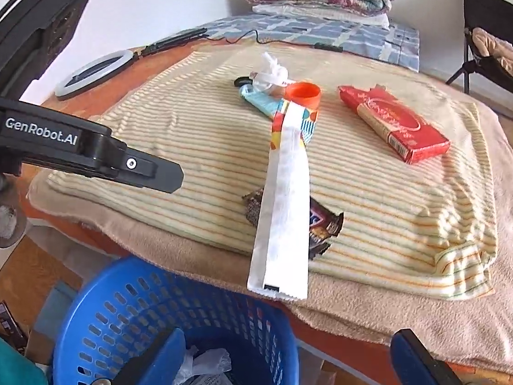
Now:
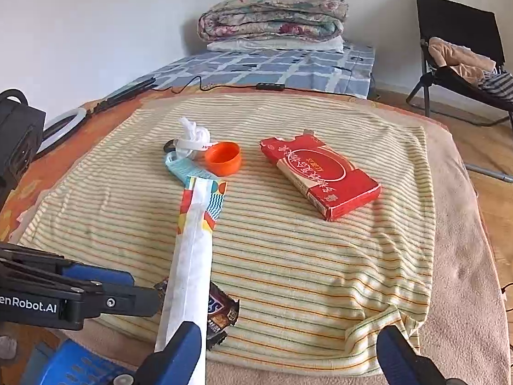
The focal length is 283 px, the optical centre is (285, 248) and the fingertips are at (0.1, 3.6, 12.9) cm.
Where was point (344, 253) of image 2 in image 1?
[425, 191]
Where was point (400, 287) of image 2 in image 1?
[474, 226]
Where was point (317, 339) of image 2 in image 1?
[410, 261]
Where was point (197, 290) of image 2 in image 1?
[299, 200]
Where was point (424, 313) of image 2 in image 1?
[494, 252]
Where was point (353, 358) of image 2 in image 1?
[446, 277]
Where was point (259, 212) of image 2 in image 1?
[344, 145]
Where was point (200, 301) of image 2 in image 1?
[302, 210]
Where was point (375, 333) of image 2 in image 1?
[458, 261]
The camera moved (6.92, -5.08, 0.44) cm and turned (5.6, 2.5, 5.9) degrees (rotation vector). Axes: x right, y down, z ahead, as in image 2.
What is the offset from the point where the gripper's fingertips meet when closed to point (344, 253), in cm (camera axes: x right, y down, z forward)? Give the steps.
Match in image 1: (425, 191)
Lens distortion: too large to triangulate
Estimated depth ≈ 26.3 cm
Right of the camera = (x - centre x) * depth / focal length = (344 - 285) * 26.3 / 283 = 5.5 cm
Down from the camera = (y - centre y) * depth / focal length = (253 - 248) * 26.3 / 283 = 0.5 cm
From the fingertips = (right, down, depth) - fingertips = (5.5, 0.5, 26.3) - (0.1, 3.6, 12.9) = (5.4, -3.1, 13.4) cm
Would the fingertips close on that exact spot? no
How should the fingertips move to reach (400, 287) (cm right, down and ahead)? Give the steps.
Match in image 1: (474, 226)
Lens distortion: too large to triangulate
Estimated depth ≈ 23.4 cm
Right of the camera ≈ 10.1 cm
Down from the camera ≈ 3.4 cm
From the fingertips = (right, down, depth) - fingertips = (10.1, 3.4, 23.4) - (0.1, 3.6, 12.9) = (10.0, -0.2, 10.5) cm
Would the fingertips close on that exact spot? no
